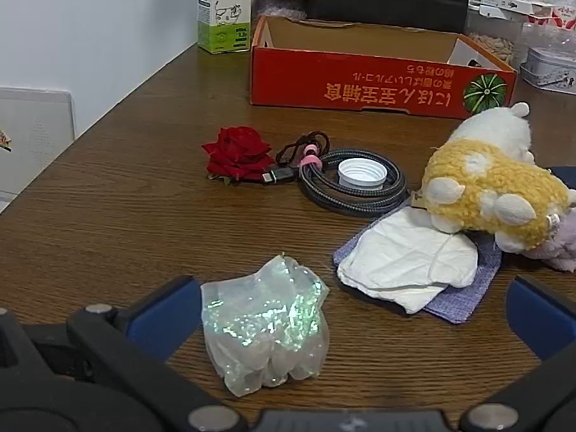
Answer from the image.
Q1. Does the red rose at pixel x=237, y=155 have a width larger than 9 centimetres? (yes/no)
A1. No

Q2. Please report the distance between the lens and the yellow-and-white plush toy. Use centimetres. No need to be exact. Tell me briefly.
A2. 30 centimetres.

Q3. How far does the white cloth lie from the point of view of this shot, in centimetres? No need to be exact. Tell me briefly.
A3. I'd estimate 29 centimetres.

